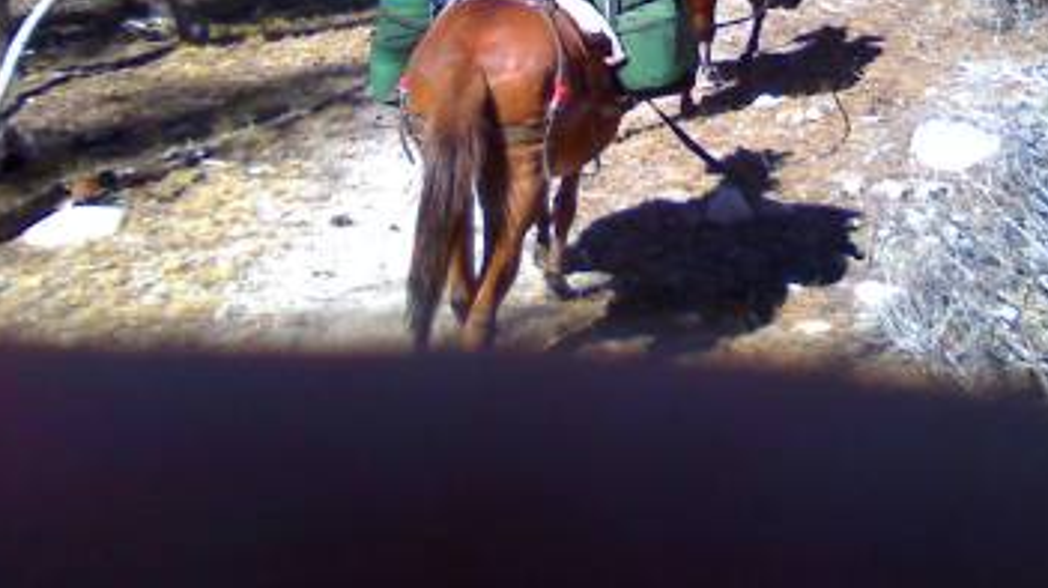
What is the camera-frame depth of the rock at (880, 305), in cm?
642.2
